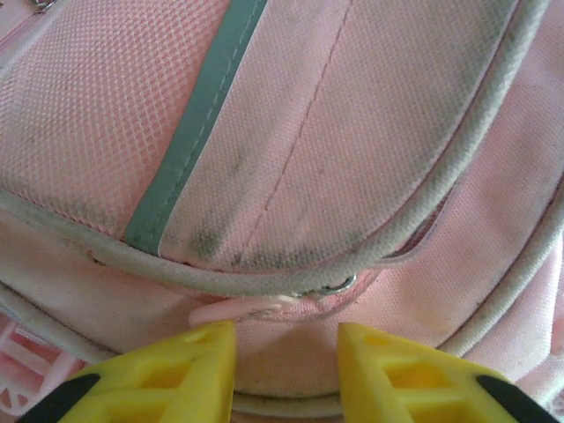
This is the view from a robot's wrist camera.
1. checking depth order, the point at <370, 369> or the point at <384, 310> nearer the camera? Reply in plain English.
The closer one is the point at <370, 369>.
